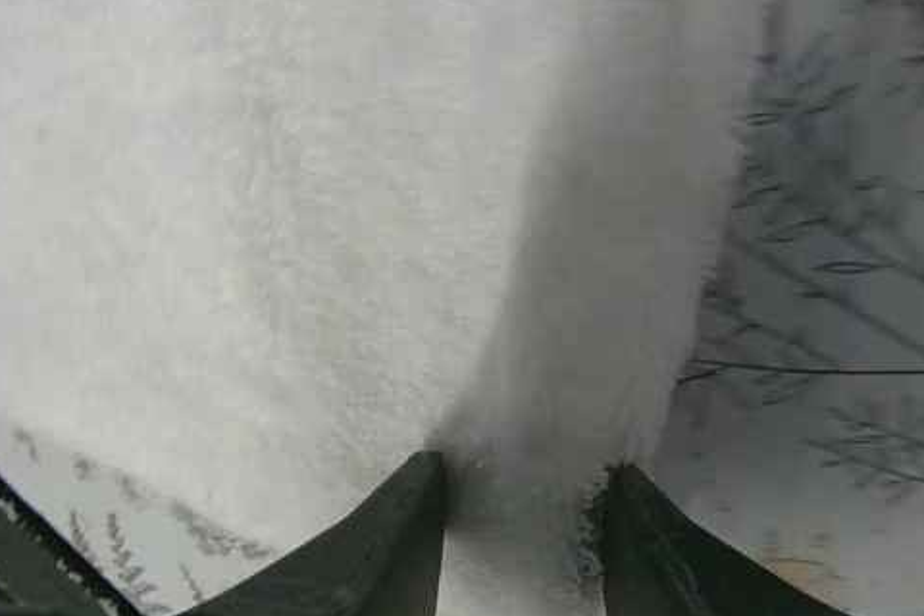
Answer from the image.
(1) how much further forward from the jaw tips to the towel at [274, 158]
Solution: 5.5 cm
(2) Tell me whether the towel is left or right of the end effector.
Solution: Left
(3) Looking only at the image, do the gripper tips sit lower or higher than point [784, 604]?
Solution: Higher
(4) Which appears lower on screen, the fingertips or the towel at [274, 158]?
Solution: The fingertips
